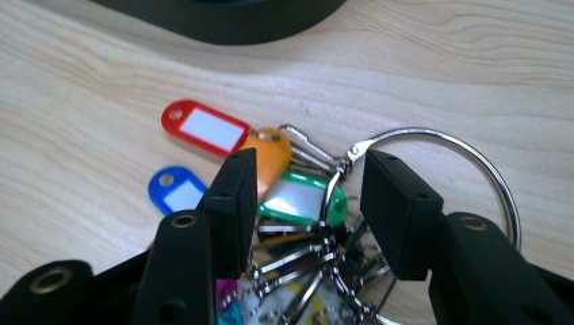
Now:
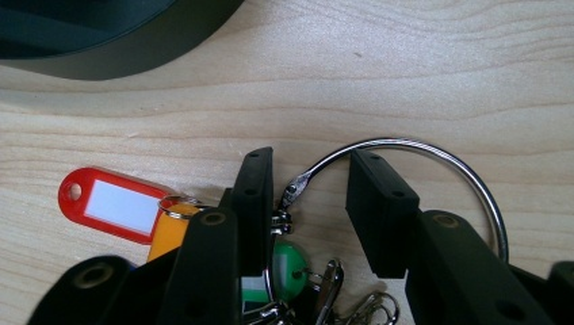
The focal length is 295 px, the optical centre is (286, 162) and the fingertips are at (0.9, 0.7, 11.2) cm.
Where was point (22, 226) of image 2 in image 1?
[120, 135]
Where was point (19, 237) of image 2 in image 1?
[116, 144]
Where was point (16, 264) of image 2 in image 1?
[105, 165]
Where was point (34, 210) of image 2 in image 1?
[135, 124]
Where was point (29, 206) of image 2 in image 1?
[132, 120]
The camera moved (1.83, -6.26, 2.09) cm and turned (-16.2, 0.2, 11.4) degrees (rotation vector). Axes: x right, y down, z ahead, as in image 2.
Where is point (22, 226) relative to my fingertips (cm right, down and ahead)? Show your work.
In image 1: (120, 135)
Lens distortion: small
Corrected for the turn = (120, 135) rotated by (16.2, -0.2, -11.4) degrees = (99, 83)
Disparity in y = 83 - 226 = -143 px
Pixels from centre = 83 - 162 = -79 px
Depth = (focal length · move down - pixels from centre · move ahead) / disparity = (295 · (-6.26) - (-79) · 2.09) / (-143) = (-1846.7 - (-165.11)) / (-143) = -1681.59 / (-143) = 11.8 cm
Right of the camera = (x - centre x) · depth / focal length = (22 - 286) · 11.8 / 295 = -10.6 cm
Down from the camera = (y - centre y) · depth / focal length = (226 - 162) · 11.8 / 295 = 2.6 cm
From the fingertips = (right, down, depth) - fingertips = (-10.6, 2.6, 11.8) - (0.9, 0.7, 11.2) = (-11.5, 1.9, 0.6) cm
Would closing now pinch that exact spot? no
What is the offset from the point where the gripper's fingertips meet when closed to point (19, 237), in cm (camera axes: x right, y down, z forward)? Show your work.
In image 1: (116, 144)
Lens distortion: small
Corrected for the turn = (116, 144) rotated by (16.2, -0.2, -11.4) degrees = (99, 94)
Disparity in y = 94 - 237 = -143 px
Pixels from centre = 94 - 162 = -68 px
Depth = (focal length · move down - pixels from centre · move ahead) / disparity = (295 · (-6.26) - (-68) · 2.09) / (-143) = (-1846.7 - (-142.12)) / (-143) = -1704.58 / (-143) = 11.9 cm
Right of the camera = (x - centre x) · depth / focal length = (19 - 286) · 11.9 / 295 = -10.8 cm
Down from the camera = (y - centre y) · depth / focal length = (237 - 162) · 11.9 / 295 = 3.0 cm
From the fingertips = (right, down, depth) - fingertips = (-10.8, 3.0, 11.9) - (0.9, 0.7, 11.2) = (-11.7, 2.3, 0.7) cm
Would closing now pinch that exact spot? no
